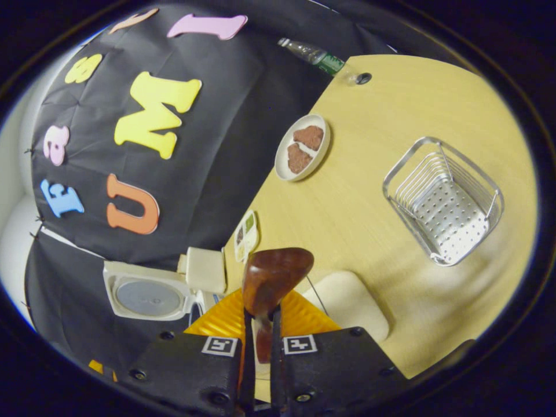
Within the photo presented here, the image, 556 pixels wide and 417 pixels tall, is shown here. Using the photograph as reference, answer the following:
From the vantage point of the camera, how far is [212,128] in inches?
22.94

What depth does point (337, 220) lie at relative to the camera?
317 millimetres

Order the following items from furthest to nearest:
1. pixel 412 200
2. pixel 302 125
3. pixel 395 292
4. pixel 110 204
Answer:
pixel 110 204, pixel 302 125, pixel 412 200, pixel 395 292

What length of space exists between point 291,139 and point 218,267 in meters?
0.58

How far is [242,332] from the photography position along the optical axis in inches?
3.00

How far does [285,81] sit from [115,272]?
801 mm

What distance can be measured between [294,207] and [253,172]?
0.33m

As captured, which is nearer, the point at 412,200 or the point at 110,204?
the point at 412,200

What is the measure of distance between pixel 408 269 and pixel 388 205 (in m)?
0.10

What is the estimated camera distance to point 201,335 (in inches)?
2.42

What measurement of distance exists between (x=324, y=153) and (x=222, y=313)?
37.9cm

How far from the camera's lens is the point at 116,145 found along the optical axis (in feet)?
1.69

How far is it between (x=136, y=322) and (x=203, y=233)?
33.48 inches

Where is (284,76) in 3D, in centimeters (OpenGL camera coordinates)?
(4.0, 52.3, -49.4)

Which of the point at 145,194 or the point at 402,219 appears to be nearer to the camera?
the point at 402,219

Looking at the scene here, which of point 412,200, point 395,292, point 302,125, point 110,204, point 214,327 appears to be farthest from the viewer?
point 110,204

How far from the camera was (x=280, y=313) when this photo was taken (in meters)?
0.09

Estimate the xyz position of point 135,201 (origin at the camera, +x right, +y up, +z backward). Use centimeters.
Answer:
(-64.0, 4.2, -66.7)

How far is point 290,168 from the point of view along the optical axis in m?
0.49

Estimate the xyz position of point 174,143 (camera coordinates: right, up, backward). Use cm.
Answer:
(-38.4, 28.6, -58.9)

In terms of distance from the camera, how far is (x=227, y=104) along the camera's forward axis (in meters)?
0.54

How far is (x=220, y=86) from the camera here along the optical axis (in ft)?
1.61
